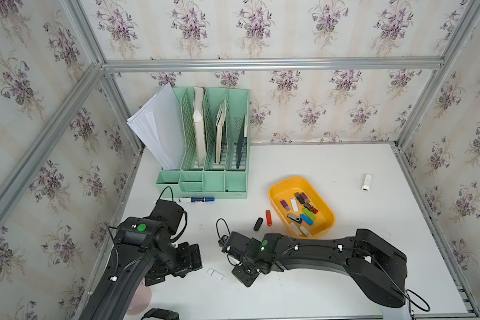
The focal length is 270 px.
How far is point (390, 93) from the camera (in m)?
1.096
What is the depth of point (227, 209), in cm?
105.5
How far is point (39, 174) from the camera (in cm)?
72.2
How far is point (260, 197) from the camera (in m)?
1.051
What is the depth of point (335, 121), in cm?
119.9
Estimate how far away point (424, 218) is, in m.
1.016
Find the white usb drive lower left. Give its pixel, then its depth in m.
(217, 275), 0.860 m
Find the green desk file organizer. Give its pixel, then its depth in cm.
(215, 156), 112.6 cm
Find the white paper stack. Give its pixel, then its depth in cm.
(158, 123), 97.2 cm
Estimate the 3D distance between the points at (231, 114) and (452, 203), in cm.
89.0
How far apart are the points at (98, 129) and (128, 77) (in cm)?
21.8
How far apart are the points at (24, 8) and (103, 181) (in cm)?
54.9
